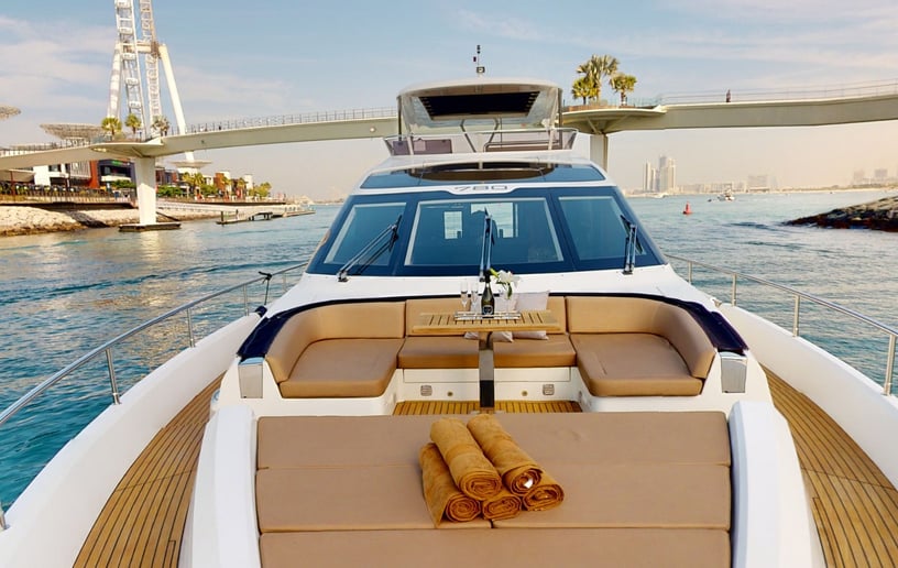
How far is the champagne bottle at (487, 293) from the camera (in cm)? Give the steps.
Edges: (487, 270), (487, 316)
Physical size ≈ 29.7 cm
Size in the image = 316 - 270 = 46 px
Focal length ≈ 560 px
Depth = focal length × physical size / size in the image = 560 × 29.7 / 46 = 361.6 cm
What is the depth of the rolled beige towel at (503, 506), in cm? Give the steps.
Edges: (480, 504), (522, 504)
Physical size ≈ 14.3 cm
Size in the image = 522 - 480 = 42 px
Depth = focal length × physical size / size in the image = 560 × 14.3 / 42 = 190.7 cm
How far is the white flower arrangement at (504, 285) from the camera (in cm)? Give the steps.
Edges: (505, 270), (506, 298)
Physical size ≈ 19.3 cm
Size in the image = √((506 - 505)² + (298 - 270)²) = 28 px
Depth = focal length × physical size / size in the image = 560 × 19.3 / 28 = 386.0 cm
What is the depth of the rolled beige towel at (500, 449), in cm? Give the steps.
Edges: (470, 418), (532, 488)
Physical size ≈ 34.5 cm
Size in the image = √((532 - 470)² + (488 - 418)²) = 94 px
Depth = focal length × physical size / size in the image = 560 × 34.5 / 94 = 205.5 cm
